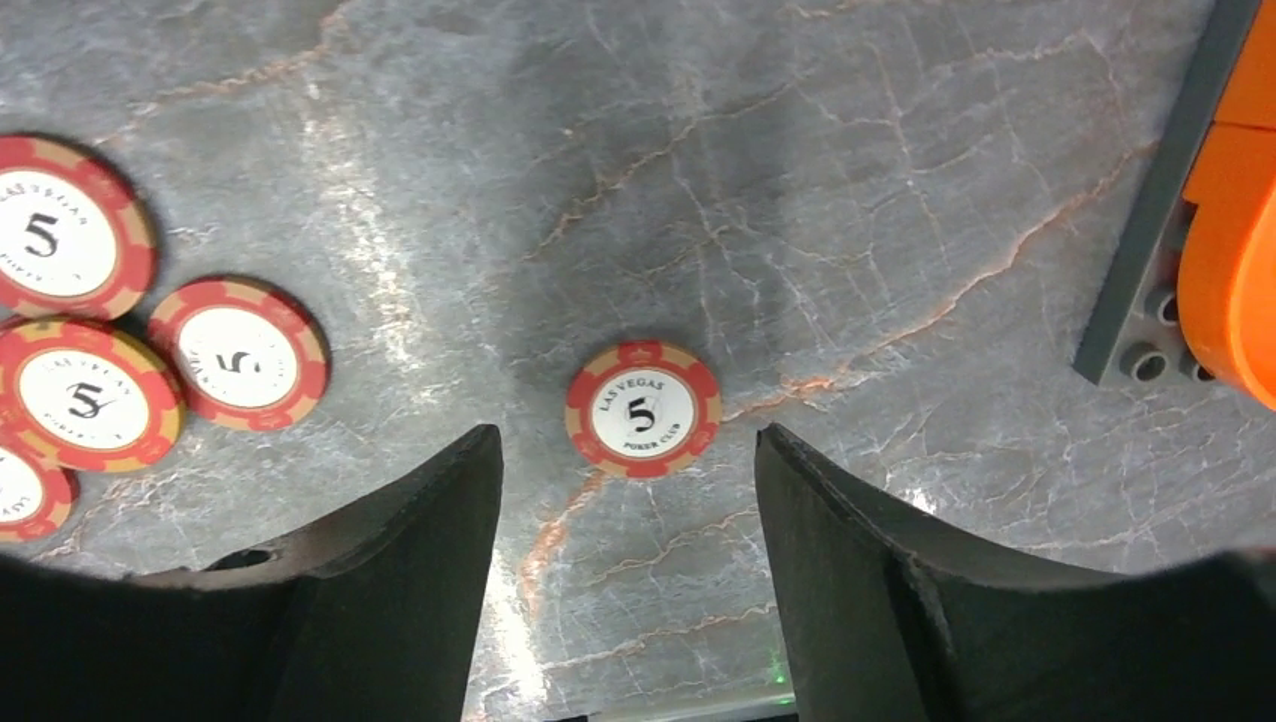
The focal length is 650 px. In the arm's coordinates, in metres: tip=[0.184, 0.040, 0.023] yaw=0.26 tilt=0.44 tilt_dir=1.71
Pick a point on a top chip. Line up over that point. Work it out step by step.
Top chip: pixel (77, 254)
Where the gripper would land: (624, 402)
Offset right in the image ~ -0.116 m
Offset up in the image ~ 0.041 m
Image right, in the arm's axes = (cos(yaw), sin(yaw)) = (cos(0.26), sin(0.26)) = (0.966, 0.257)
Image up, in the arm's axes = (-sin(yaw), cos(yaw)) = (-0.257, 0.966)
Move = offset right * image right + offset up * image up = -0.116 * (0.966, 0.257) + 0.041 * (-0.257, 0.966) = (-0.123, 0.010) m
Target = tip + move = (0.184, 0.040) + (-0.123, 0.010) = (0.061, 0.050) m
Length of the move = sqrt((-0.123)**2 + 0.010**2) = 0.123 m
Already lined up (within 0.02 m)? 0.123 >= 0.02, so no
